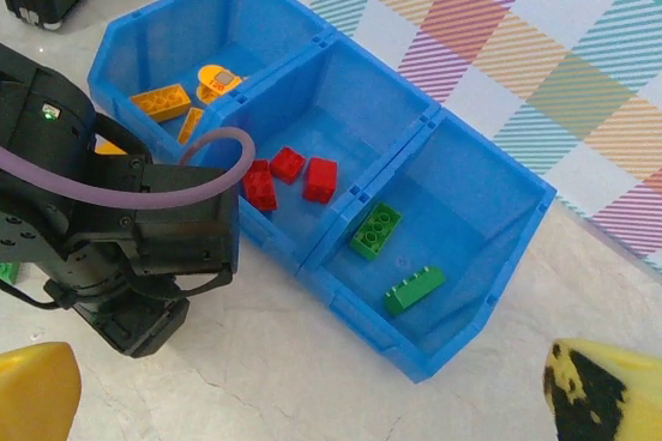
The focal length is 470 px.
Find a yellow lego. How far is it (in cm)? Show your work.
Pixel: (163, 103)
Opposite edges: (157, 89), (166, 120)
Size in pixels = sqrt((166 - 157)^2 + (120 - 89)^2) = 32 px
True size: about 3.9 cm
Depth = focal length * true size / size in pixels = 470 * 3.9 / 32 = 57.3 cm
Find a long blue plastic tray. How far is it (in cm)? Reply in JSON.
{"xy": [316, 96], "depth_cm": 61.5}
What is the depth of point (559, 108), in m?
0.605
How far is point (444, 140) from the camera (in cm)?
53.5
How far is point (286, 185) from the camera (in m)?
0.554
